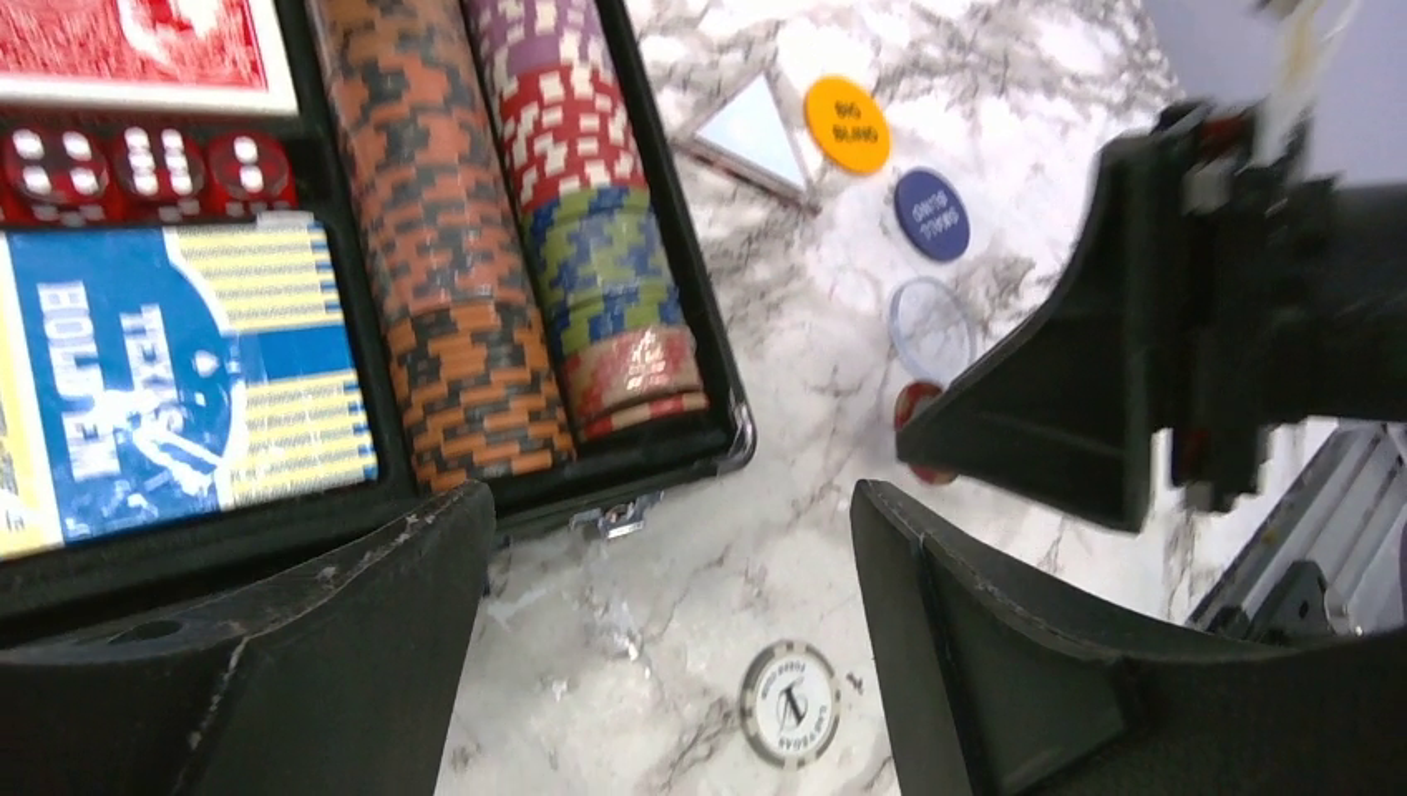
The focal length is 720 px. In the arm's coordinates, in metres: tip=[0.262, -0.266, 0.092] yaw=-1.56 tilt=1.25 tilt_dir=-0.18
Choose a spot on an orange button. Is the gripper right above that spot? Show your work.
Orange button: at (847, 123)
Spot straight below the gripper: (547, 544)
Gap right in the image ≈ 0.123 m
Gap up in the image ≈ 0.199 m
Image right, in the arm's axes = (cos(yaw), sin(yaw)) = (cos(-1.56), sin(-1.56)) = (0.011, -1.000)
Image up, in the arm's axes = (-sin(yaw), cos(yaw)) = (1.000, 0.011)
Move = gap right × image right + gap up × image up = 0.123 × (0.011, -1.000) + 0.199 × (1.000, 0.011) = (0.200, -0.121) m
New position = tip + move = (0.262, -0.266) + (0.200, -0.121) = (0.462, -0.387) m
Length of the move = √(0.200² + (-0.121)²) = 0.234 m
Lined up (within 0.02 m)? 0.234 ≥ 0.02, so no
